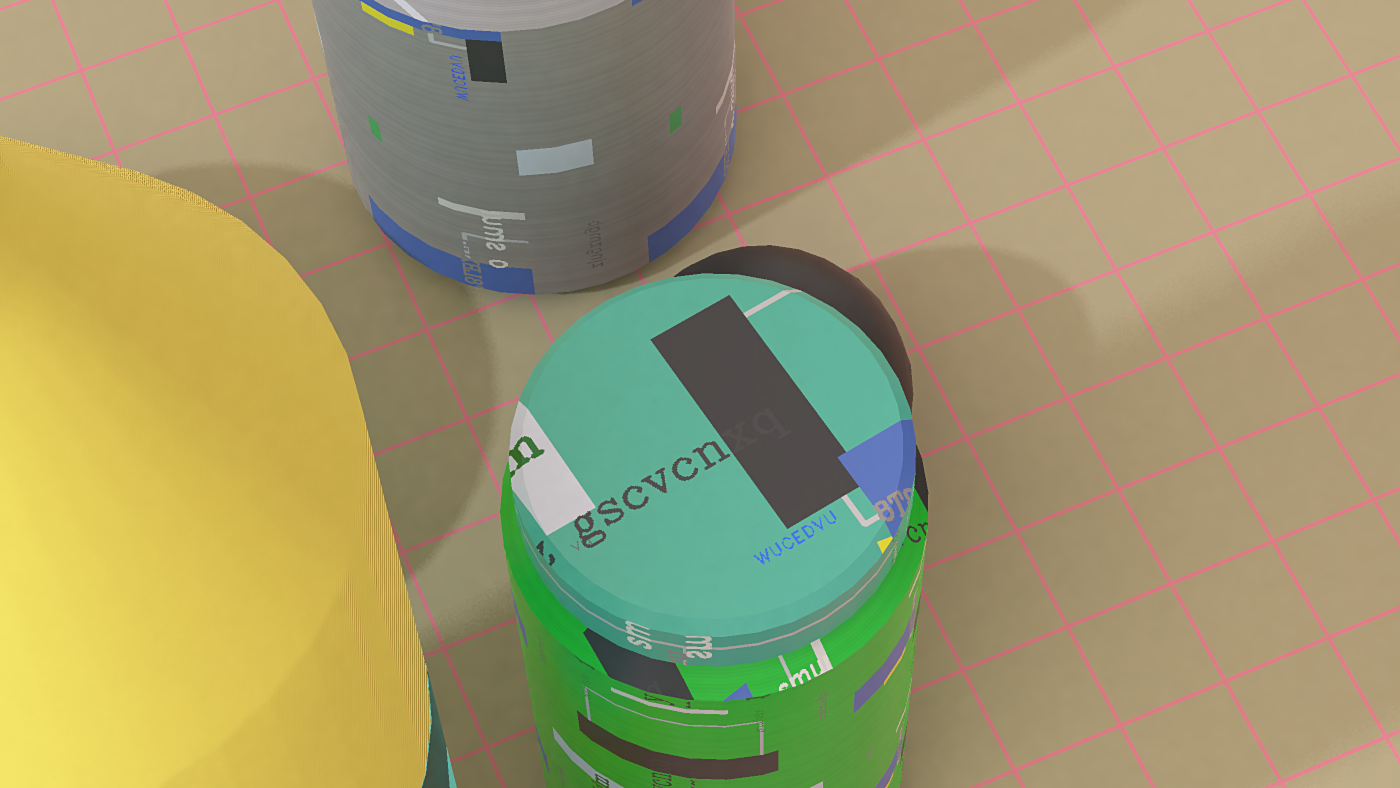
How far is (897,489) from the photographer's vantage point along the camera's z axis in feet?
1.523

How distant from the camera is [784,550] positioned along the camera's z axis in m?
0.460

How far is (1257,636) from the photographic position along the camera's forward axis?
1.966 ft

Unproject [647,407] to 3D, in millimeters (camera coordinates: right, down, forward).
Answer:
(-8, 2, 471)

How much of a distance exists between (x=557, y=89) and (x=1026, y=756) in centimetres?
15.3

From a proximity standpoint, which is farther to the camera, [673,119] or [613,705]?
[673,119]

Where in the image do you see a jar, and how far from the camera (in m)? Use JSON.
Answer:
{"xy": [716, 543], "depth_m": 0.461}

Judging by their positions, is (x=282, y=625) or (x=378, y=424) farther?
(x=378, y=424)

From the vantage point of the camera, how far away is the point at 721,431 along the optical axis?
0.469 m

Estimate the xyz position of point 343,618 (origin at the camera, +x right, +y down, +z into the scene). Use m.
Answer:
(-0.041, 0.026, 0.358)

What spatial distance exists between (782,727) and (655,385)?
58 millimetres

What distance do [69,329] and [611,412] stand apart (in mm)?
163

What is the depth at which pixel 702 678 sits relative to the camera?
18.48 inches

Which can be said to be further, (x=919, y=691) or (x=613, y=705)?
(x=919, y=691)

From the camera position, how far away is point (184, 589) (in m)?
0.334

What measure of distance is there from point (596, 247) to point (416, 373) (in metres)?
0.046

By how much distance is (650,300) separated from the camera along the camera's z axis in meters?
0.480

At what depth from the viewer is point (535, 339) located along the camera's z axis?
2.076 feet
